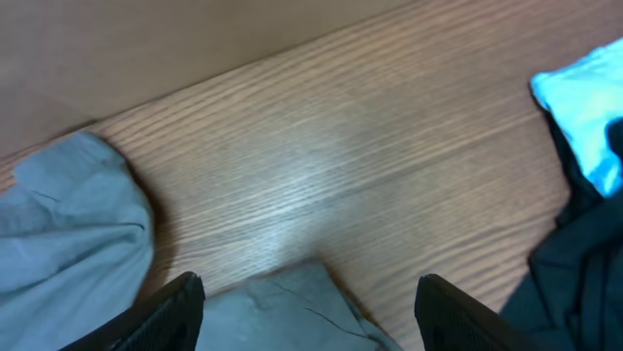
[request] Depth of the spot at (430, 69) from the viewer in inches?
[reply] The spot at (430, 69) sits 13.2 inches from the camera.
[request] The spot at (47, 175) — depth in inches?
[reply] As far as I can tell, the spot at (47, 175) is 12.1 inches from the camera.
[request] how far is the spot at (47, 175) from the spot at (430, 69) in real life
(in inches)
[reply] The straight-line distance between the spot at (430, 69) and the spot at (47, 175) is 15.9 inches.
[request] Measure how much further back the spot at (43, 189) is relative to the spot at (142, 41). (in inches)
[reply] The camera's distance to the spot at (43, 189) is greater than its distance to the spot at (142, 41) by 2.4 inches.
